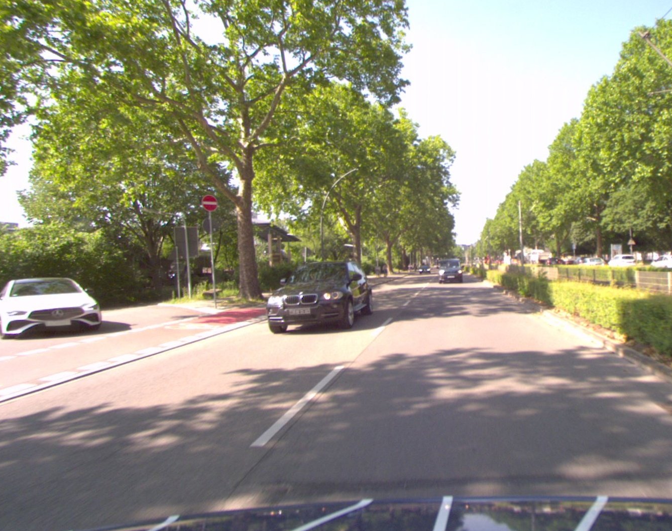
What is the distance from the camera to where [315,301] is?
36.4 feet

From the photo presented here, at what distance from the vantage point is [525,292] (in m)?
15.7

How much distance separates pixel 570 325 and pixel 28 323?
12.5 metres

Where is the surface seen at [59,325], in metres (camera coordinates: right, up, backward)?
(-6.12, -1.43, -12.73)

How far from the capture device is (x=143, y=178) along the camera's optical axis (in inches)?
1133

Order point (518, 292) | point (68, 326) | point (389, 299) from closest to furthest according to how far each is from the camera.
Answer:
1. point (68, 326)
2. point (518, 292)
3. point (389, 299)

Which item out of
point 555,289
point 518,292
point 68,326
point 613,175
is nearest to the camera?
point 555,289

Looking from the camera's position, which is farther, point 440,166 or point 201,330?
point 440,166

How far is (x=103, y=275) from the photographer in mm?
28050

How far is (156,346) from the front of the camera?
11816mm

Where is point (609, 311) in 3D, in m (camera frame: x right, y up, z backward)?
(4.82, -0.81, -7.10)

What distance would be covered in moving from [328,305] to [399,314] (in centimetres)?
426

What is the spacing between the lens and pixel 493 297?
19.1 meters

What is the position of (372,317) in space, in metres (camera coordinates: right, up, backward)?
(1.32, -1.62, -14.26)

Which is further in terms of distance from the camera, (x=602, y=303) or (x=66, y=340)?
(x=66, y=340)

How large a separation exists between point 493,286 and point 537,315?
14357 millimetres

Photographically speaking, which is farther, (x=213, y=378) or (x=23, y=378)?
(x=23, y=378)

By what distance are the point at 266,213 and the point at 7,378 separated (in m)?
34.7

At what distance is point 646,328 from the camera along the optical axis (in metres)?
5.73

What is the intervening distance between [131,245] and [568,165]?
2114 inches

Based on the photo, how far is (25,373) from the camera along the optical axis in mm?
9417

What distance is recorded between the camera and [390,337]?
10.2 m

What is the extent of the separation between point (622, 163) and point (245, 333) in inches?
1311
